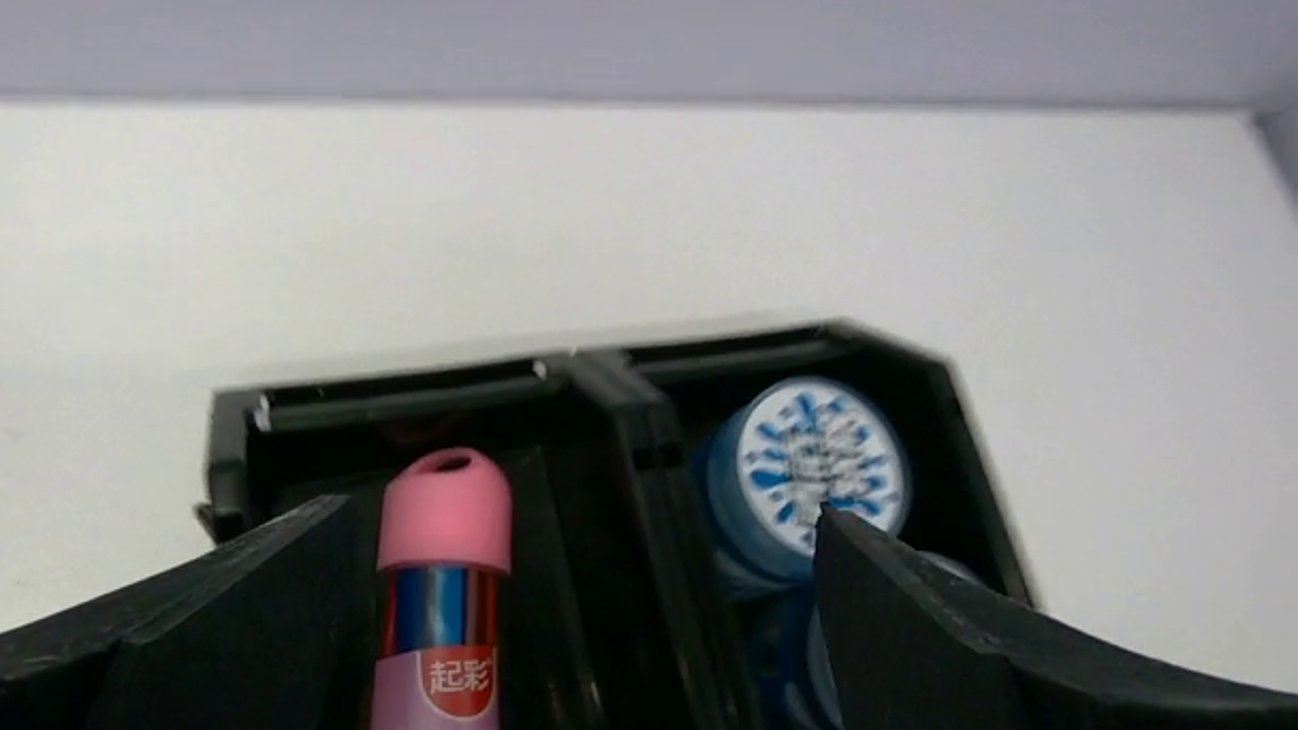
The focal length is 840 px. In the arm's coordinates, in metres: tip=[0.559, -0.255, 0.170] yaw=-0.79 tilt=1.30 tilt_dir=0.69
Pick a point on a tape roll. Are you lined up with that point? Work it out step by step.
Tape roll: at (808, 462)
Spot straight below the gripper: (470, 628)
Error right in the image ≈ 0.101 m
Error up in the image ≈ 0.055 m
Image right, in the arm's axes = (cos(yaw), sin(yaw)) = (cos(-0.79), sin(-0.79)) = (0.704, -0.710)
Image up, in the arm's axes = (-sin(yaw), cos(yaw)) = (0.710, 0.704)
Move = error right × image right + error up × image up = 0.101 × (0.704, -0.710) + 0.055 × (0.710, 0.704) = (0.110, -0.033) m
Goal = tip + move = (0.559, -0.255) + (0.110, -0.033) = (0.669, -0.288) m
Distance to move = √(0.110² + (-0.033)²) = 0.115 m
Lined up (within 0.02 m)? 0.115 ≥ 0.02, so no
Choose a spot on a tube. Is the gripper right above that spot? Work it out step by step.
Tube: at (442, 690)
Spot straight below the gripper: (470, 628)
Error right in the image ≈ -0.006 m
Error up in the image ≈ -0.018 m
Image right, in the arm's axes = (cos(yaw), sin(yaw)) = (cos(-0.79), sin(-0.79)) = (0.704, -0.710)
Image up, in the arm's axes = (-sin(yaw), cos(yaw)) = (0.710, 0.704)
Move = error right × image right + error up × image up = -0.006 × (0.704, -0.710) + (-0.018) × (0.710, 0.704) = (-0.017, -0.008) m
Goal = tip + move = (0.559, -0.255) + (-0.017, -0.008) = (0.542, -0.263) m
Distance to move = √((-0.017)² + (-0.008)²) = 0.019 m
Lined up (within 0.02 m)? 0.019 < 0.02, so yes
